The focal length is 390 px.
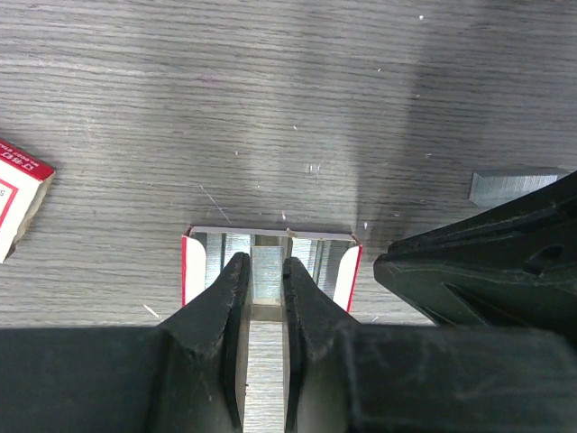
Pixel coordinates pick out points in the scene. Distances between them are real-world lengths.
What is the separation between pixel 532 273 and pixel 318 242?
0.08m

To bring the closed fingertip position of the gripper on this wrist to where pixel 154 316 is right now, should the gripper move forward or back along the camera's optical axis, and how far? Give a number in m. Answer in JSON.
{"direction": "forward", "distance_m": 0.022}

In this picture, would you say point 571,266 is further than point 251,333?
No

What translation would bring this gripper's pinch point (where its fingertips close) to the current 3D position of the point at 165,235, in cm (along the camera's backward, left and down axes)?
(-0.7, 4.0, -1.1)

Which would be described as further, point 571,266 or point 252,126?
point 252,126

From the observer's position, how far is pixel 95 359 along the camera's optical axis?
0.03 m

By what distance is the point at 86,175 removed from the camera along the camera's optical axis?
0.14 meters

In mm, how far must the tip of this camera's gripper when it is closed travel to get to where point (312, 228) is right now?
28

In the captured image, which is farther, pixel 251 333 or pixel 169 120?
pixel 251 333

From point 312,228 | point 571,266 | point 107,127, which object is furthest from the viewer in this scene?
point 312,228

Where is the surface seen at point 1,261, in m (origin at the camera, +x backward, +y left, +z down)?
(-0.140, 0.108, 0.017)

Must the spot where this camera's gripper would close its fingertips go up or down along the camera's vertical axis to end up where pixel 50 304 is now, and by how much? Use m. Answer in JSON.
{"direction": "down", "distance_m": 0.020}

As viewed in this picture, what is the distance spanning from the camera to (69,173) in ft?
0.47

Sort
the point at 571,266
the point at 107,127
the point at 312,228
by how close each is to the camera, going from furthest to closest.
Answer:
the point at 312,228, the point at 107,127, the point at 571,266

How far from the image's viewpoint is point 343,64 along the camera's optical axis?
5.43 inches

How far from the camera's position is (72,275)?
15.9 centimetres

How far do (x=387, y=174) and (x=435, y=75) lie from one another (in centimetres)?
3.9

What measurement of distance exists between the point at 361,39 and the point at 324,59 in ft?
0.05

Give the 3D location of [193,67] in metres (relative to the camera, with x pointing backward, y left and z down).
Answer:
(-0.132, 0.033, -0.051)

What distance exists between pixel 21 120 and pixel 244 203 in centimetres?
8.5

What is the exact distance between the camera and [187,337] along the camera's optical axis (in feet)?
0.24

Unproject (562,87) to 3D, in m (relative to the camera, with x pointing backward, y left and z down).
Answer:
(-0.150, -0.102, -0.048)

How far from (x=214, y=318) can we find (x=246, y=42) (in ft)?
0.31

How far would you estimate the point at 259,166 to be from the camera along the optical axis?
0.15 meters

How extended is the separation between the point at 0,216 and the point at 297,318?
0.12 meters

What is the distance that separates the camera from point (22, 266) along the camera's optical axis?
0.508ft

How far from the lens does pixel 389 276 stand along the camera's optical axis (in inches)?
5.92
